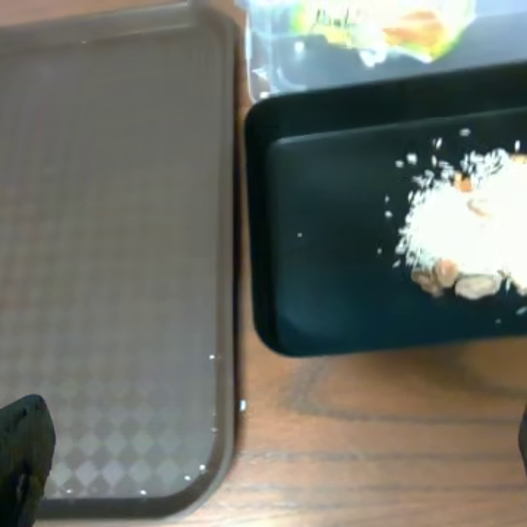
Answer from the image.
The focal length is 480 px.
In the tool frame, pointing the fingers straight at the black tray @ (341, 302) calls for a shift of 1.6 inches right and 3.3 inches down.
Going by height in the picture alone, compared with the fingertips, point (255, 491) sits lower.
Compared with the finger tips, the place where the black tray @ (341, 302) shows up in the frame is higher.
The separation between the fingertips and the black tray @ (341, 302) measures 8.9 inches.
